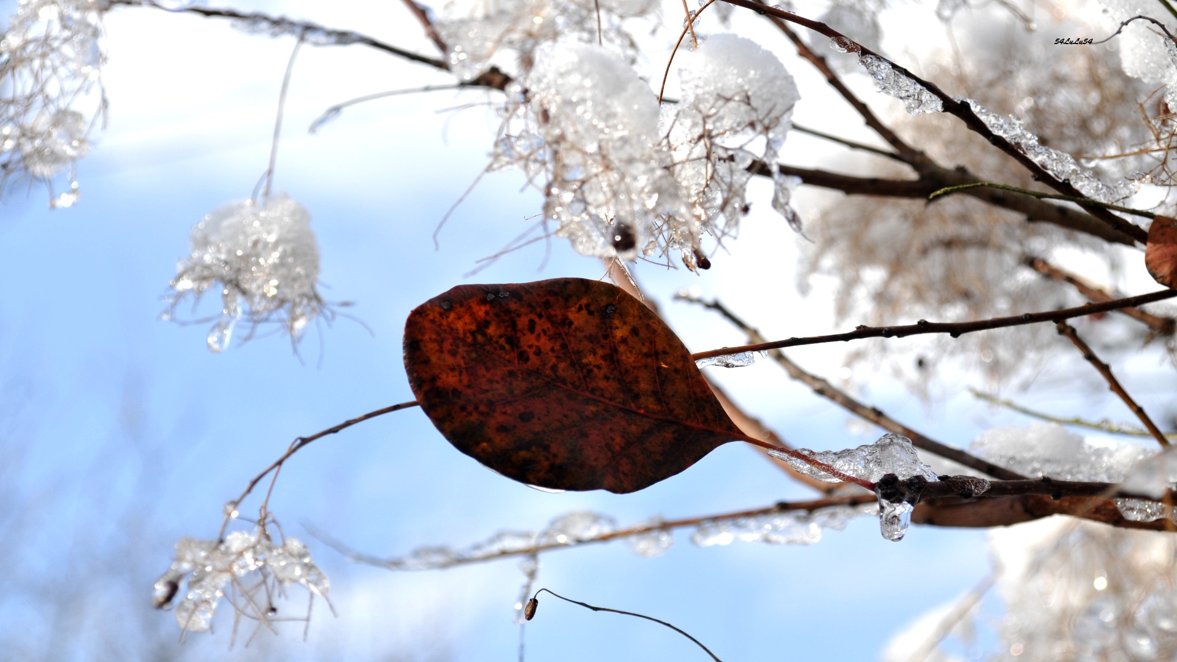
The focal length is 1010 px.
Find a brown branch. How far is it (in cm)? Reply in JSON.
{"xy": [943, 180], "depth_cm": 19.7}
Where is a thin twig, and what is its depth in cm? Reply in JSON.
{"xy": [605, 536], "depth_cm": 19.5}
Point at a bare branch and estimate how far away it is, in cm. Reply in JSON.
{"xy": [863, 407], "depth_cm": 18.9}
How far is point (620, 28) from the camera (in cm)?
21.1
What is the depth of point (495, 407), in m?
0.12
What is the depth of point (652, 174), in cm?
12.2
